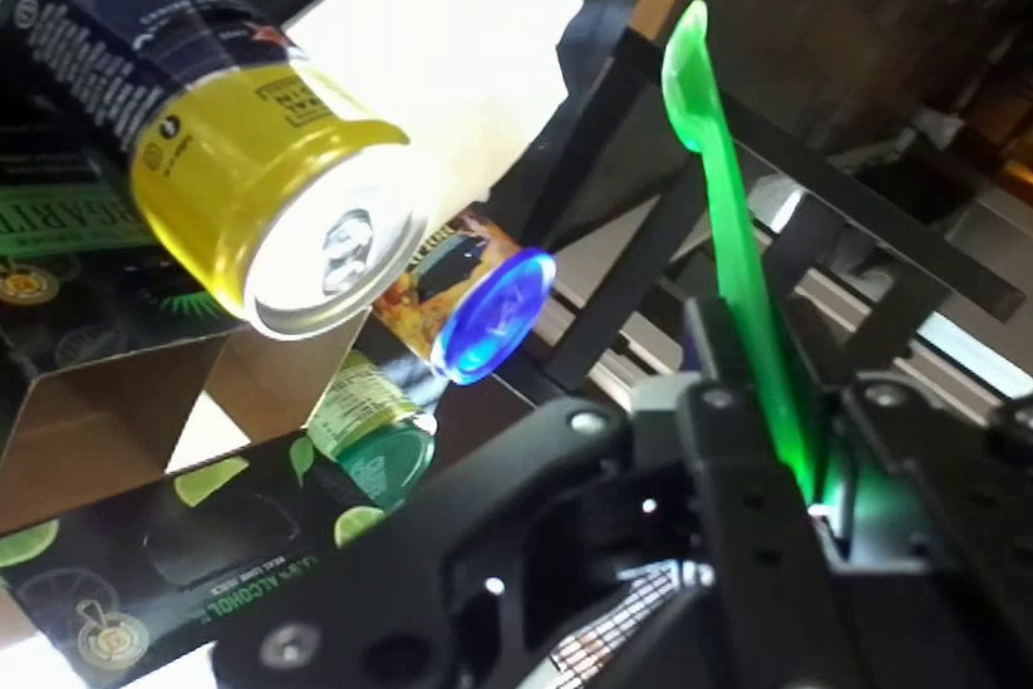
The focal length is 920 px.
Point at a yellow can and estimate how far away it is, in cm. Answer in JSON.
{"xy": [284, 198], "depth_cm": 18.8}
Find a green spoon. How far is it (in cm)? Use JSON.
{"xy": [736, 267], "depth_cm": 16.6}
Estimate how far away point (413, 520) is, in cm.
10.1
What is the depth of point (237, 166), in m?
0.190
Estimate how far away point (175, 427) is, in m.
0.263
